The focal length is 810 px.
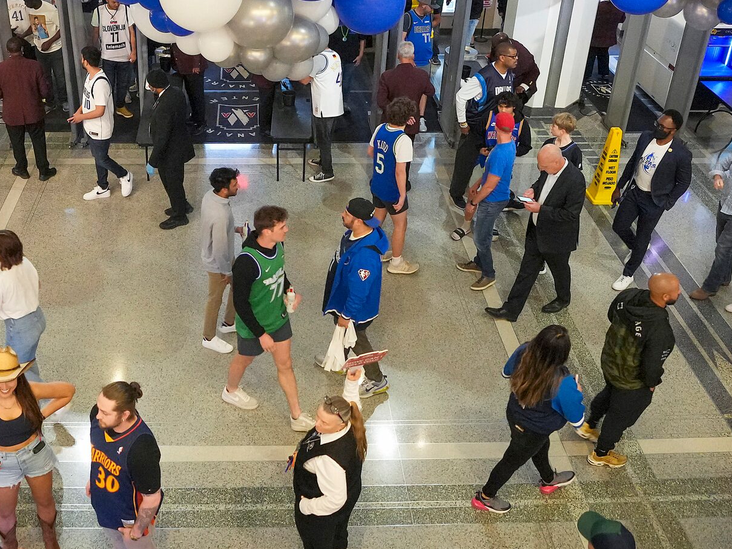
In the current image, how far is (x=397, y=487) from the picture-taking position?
5084mm

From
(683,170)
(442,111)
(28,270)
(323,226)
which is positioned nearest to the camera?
(28,270)

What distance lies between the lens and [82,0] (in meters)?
8.72

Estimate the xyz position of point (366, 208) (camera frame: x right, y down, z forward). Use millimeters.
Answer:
(-22, -405, 4863)

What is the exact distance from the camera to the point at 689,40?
8.70 metres

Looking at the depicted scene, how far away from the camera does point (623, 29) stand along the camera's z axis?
10506 millimetres

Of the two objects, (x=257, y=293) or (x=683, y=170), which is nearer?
(x=257, y=293)

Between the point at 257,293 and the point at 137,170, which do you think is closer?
the point at 257,293

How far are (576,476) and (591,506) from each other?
20 cm

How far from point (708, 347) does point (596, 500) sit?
1.95 m

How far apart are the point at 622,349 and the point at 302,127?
4995 mm

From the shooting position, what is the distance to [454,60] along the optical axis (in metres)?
8.88

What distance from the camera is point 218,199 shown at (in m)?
5.08

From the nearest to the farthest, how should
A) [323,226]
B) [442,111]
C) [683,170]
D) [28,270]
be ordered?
[28,270]
[683,170]
[323,226]
[442,111]

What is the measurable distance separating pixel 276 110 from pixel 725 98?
187 inches

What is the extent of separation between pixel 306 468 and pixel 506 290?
346cm

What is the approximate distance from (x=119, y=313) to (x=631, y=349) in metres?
3.57

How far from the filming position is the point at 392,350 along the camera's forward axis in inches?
239

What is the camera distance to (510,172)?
6.21m

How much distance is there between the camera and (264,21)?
4.88 meters

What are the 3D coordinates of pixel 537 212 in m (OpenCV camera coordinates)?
(1.13, -0.45, 5.80)

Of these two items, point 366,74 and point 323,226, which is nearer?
point 323,226

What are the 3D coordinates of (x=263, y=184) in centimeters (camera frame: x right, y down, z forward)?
(-105, -92, 805)
